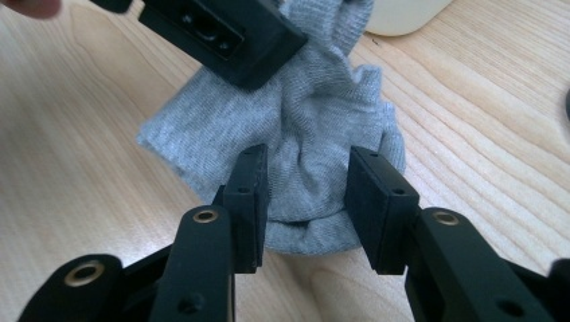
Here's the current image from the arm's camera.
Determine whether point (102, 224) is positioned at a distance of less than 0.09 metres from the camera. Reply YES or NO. NO
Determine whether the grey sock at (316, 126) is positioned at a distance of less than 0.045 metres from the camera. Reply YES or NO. NO
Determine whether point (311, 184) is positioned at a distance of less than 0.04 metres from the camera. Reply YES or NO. NO
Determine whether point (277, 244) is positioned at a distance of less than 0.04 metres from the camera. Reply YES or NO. NO
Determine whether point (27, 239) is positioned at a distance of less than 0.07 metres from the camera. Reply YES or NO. NO
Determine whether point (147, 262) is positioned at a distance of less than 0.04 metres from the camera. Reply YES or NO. NO
